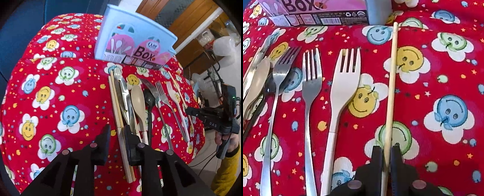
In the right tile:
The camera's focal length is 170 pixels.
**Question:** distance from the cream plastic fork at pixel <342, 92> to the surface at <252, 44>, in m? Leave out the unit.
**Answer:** 0.208

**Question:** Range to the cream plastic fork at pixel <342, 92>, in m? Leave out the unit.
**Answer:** 0.152

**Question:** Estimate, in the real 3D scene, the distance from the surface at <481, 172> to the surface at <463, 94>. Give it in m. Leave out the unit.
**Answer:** 0.066

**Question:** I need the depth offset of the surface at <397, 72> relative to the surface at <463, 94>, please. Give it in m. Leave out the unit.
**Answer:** 0.022

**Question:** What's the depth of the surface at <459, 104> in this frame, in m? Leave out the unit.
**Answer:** 0.124

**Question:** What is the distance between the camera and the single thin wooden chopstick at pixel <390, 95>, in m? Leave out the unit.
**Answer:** 0.138

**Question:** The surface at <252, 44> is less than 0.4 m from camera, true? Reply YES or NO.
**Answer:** YES.

